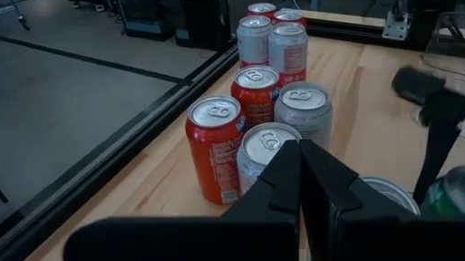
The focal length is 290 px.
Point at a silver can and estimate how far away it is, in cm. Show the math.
Location: (303, 108)
Endpoints: (279, 95), (331, 121)
Apparent size = sqrt((331 - 279)**2 + (121 - 95)**2) = 58 px
True size ~ 6.3 cm
Depth = focal length * true size / apparent size = 290 * 6.3 / 58 = 31.5 cm
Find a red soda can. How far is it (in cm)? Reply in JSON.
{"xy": [258, 9], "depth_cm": 56.2}
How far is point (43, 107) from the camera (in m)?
2.017
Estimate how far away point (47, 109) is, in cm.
200.5
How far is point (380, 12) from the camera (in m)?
3.141
